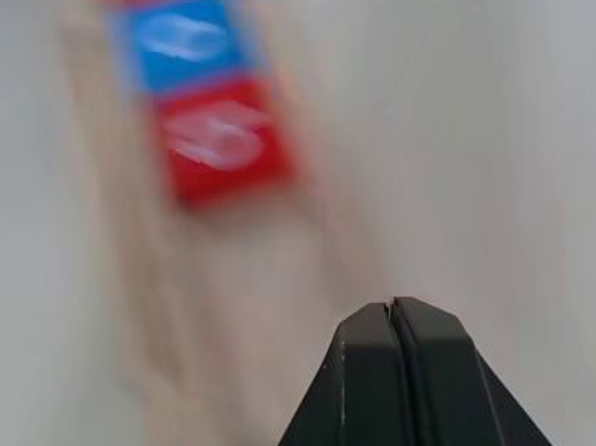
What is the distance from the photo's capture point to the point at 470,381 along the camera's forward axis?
0.068 metres

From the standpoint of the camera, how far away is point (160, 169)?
168 mm

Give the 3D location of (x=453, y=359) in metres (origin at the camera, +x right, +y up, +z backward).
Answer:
(0.019, -0.017, -0.071)

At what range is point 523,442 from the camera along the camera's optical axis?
0.063 metres

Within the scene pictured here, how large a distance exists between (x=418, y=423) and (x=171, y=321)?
98mm

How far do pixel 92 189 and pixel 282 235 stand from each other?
0.054m

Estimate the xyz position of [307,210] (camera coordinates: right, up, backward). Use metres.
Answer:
(0.003, 0.003, -0.158)

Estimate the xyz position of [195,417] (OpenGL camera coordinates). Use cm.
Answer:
(-2.3, -4.5, -13.9)

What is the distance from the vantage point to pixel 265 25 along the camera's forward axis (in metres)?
0.182

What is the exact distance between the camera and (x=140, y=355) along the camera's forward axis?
0.485 feet

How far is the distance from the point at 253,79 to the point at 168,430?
96 millimetres

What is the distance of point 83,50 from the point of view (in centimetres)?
18.8

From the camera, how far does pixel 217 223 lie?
0.160 m

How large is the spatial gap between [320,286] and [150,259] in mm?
45

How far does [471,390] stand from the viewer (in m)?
0.066

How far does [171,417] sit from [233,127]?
3.07 inches

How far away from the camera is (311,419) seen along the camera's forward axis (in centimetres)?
6.8
